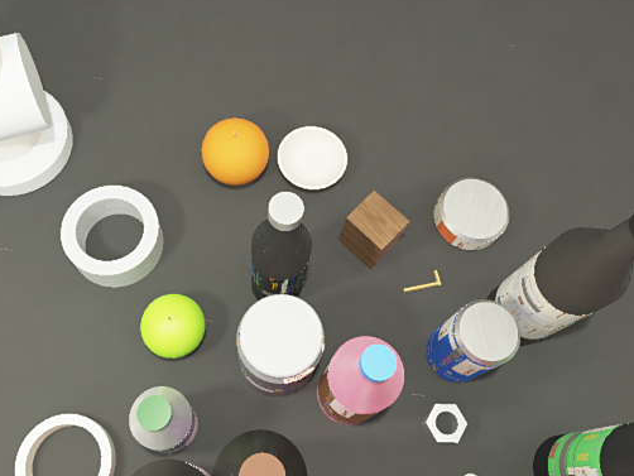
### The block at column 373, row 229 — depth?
743 mm.

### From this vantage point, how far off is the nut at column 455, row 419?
741 mm.

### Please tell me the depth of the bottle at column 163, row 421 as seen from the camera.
588 mm.

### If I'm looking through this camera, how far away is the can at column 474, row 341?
660 mm.

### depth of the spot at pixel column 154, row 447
618 mm.

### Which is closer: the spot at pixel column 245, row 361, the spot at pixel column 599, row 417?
The spot at pixel column 245, row 361.

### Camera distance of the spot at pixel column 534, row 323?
704 mm.

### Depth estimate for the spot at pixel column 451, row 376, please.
741 mm.

